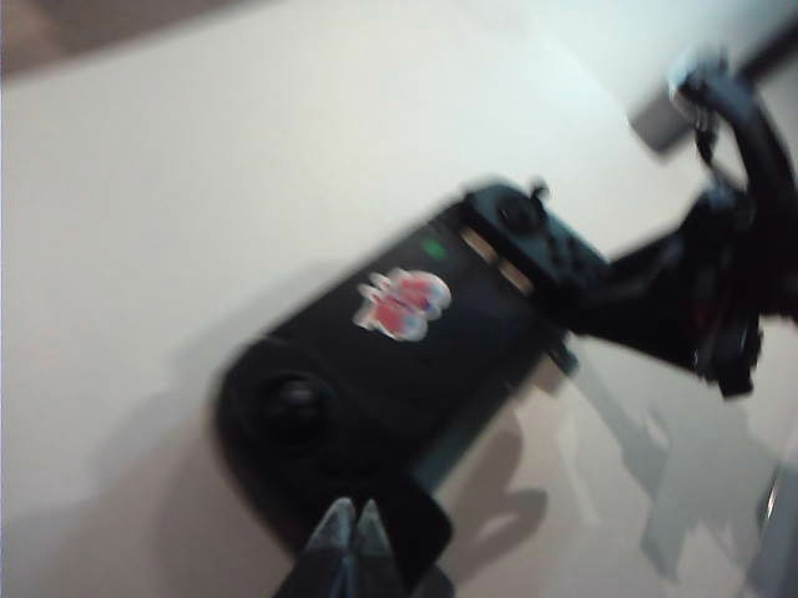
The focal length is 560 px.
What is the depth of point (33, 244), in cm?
23.3
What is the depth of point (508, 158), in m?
0.393
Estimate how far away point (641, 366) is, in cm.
35.6
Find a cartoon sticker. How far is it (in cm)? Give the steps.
Position in the image: (403, 299)
Edges: (364, 298), (441, 310)
Size in pixels = √((441 - 364)² + (310 - 298)²) = 78 px
True size ≈ 3.8 cm
Depth = focal length × true size / size in pixels = 560 × 3.8 / 78 = 27.3 cm
